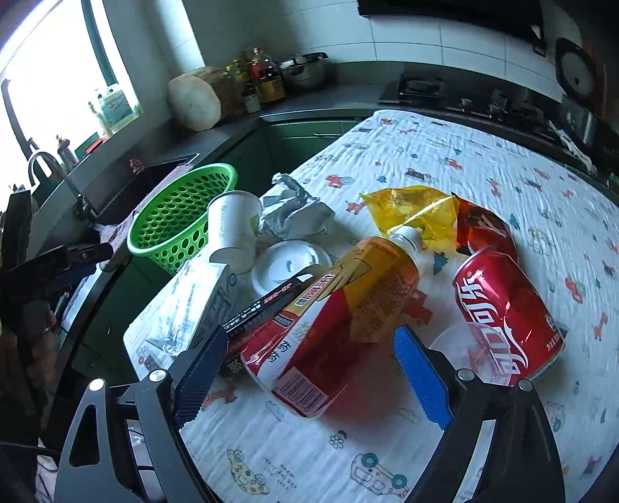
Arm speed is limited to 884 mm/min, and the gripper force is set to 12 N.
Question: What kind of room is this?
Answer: A kitchen.

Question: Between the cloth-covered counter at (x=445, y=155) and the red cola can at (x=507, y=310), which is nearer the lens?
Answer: The red cola can

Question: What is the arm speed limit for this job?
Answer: 884 mm/min.

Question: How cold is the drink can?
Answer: I can't tell its temperature from a photo.

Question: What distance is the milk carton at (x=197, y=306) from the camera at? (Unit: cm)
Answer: Approximately 20.8 cm

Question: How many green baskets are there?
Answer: One.

